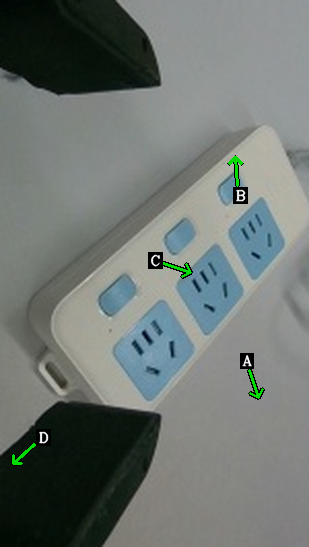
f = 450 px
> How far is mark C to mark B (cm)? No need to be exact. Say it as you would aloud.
Seven centimetres
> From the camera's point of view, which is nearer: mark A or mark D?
Mark D
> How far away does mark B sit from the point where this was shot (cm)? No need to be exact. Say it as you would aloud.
Twenty-three centimetres
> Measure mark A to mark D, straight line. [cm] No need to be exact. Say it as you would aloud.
Twenty-four centimetres
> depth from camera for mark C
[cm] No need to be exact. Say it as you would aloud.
Twenty-two centimetres
